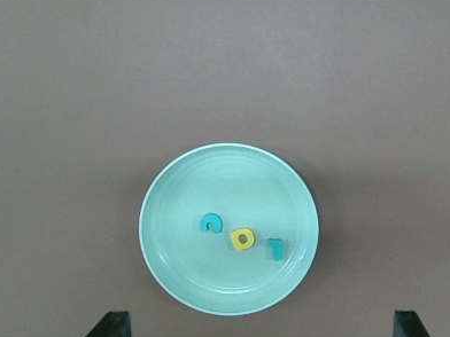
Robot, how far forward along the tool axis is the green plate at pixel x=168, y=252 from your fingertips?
0.339 meters
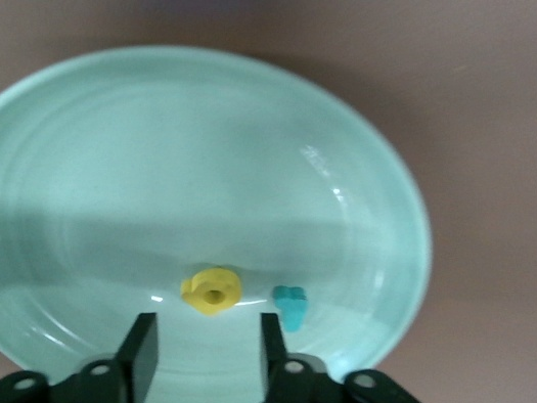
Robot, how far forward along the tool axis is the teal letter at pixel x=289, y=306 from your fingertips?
0.025 meters
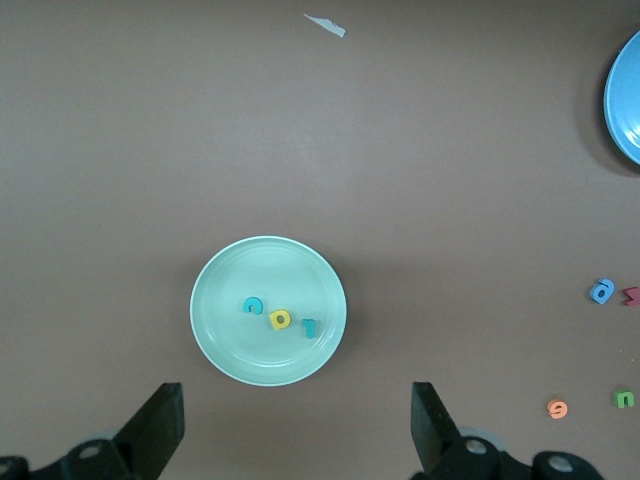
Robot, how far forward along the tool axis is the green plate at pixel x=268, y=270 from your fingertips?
0.342 meters
